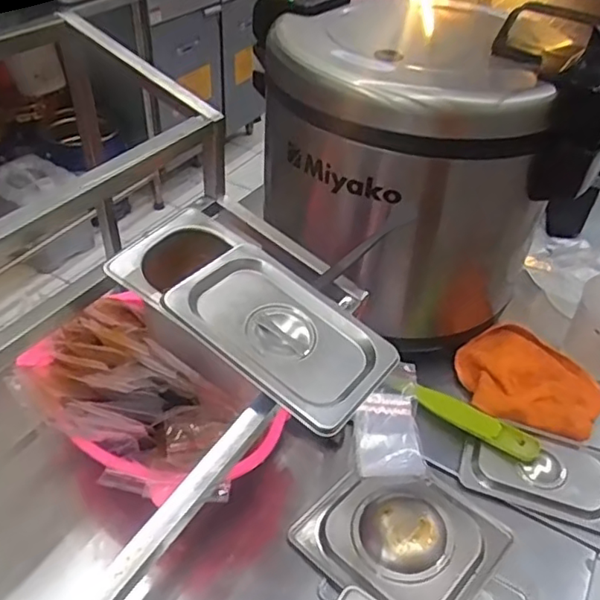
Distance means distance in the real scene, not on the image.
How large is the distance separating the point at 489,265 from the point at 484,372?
0.137 meters

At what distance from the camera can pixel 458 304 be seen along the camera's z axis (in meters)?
0.770

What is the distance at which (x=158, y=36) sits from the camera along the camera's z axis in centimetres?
208.5

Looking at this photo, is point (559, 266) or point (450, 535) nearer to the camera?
point (450, 535)

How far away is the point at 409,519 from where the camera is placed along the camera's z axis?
0.584 metres

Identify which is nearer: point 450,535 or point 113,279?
point 113,279

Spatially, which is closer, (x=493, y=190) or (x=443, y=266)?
(x=493, y=190)

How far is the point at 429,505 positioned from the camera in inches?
23.78

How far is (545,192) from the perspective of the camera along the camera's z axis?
0.941 meters

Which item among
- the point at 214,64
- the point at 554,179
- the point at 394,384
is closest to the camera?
the point at 394,384

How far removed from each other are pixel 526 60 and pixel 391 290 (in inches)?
11.86

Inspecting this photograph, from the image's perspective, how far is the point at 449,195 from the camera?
66.5cm

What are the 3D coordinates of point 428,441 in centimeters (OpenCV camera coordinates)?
(15.1, 16.5, 67.9)

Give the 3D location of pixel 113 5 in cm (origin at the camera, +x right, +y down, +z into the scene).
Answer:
(-59.2, -93.6, 190.7)

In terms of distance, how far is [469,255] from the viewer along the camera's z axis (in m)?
0.727

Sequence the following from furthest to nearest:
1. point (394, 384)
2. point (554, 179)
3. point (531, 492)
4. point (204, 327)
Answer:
1. point (554, 179)
2. point (394, 384)
3. point (531, 492)
4. point (204, 327)

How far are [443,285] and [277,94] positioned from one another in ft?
1.024

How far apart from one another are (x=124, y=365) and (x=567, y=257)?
68.9cm

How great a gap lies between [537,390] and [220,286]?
1.385 ft

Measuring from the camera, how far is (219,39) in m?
2.312

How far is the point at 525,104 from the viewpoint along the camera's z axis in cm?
62.6

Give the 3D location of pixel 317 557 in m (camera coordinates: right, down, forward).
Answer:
(0.017, 0.249, 0.563)

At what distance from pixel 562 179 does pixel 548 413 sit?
39.0 cm
